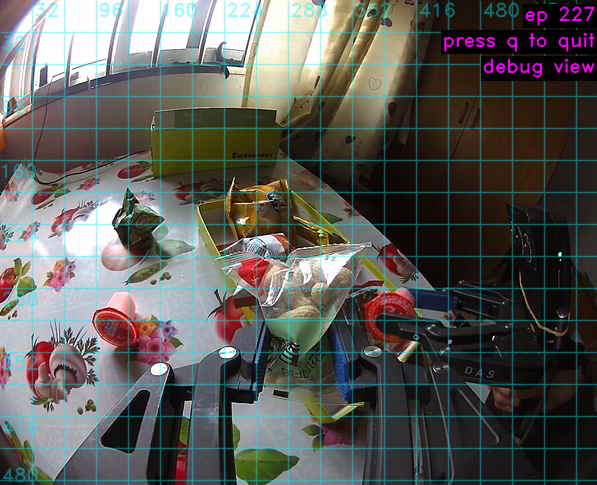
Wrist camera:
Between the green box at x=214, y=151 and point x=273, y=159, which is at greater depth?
point x=273, y=159

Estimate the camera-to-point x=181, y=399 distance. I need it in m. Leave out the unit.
0.063

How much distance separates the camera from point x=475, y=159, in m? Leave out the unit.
0.630

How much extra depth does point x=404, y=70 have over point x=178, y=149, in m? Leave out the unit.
0.259

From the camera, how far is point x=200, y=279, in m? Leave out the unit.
0.236

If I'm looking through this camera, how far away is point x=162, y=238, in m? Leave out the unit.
0.265

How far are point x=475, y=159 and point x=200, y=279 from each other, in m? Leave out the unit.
0.962

